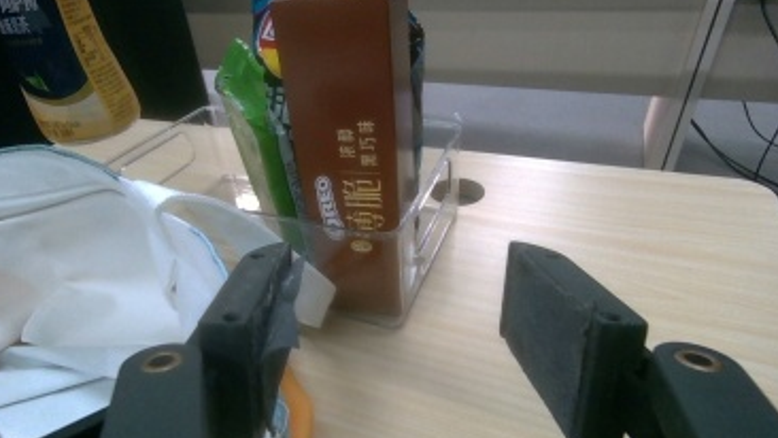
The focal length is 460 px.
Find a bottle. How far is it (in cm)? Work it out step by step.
Pixel: (73, 81)
Edge pixels: (20, 74), (100, 36)
Size in pixels = √((100 - 20)² + (74 - 36)²) = 89 px
Real size ≈ 5.0 cm
Distance from the camera = focal length × real size / size in pixels = 460 × 5.0 / 89 = 25.8 cm
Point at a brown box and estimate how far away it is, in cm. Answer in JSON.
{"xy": [343, 35], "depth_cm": 19.9}
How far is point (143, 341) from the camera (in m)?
0.30
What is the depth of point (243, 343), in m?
0.07
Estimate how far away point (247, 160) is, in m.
0.29
